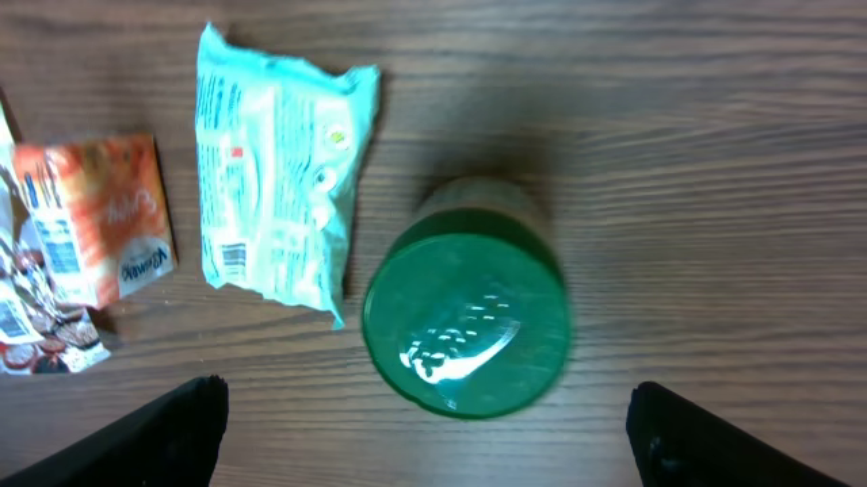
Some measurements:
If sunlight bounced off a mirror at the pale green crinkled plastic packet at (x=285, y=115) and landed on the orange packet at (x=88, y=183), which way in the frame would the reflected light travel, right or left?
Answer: left
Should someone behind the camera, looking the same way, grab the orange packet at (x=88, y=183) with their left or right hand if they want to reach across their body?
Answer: right
